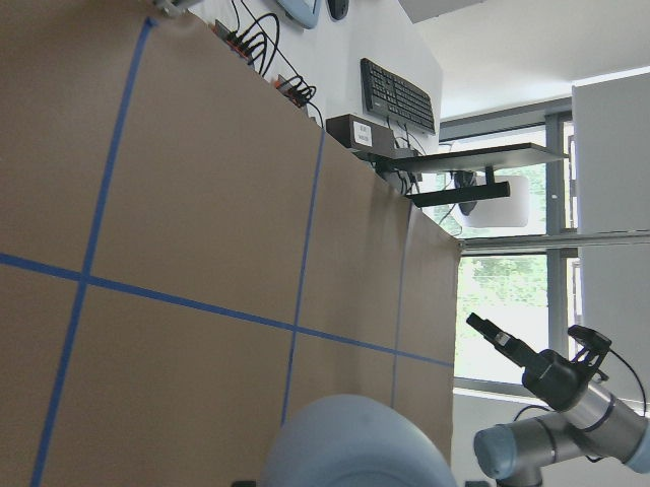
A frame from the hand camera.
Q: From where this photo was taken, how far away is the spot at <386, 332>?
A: 1.005 m
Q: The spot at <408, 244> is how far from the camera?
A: 1.097 m
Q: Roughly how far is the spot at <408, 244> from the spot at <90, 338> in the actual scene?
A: 0.750 m
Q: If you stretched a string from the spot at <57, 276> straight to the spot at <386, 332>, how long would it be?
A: 0.684 m
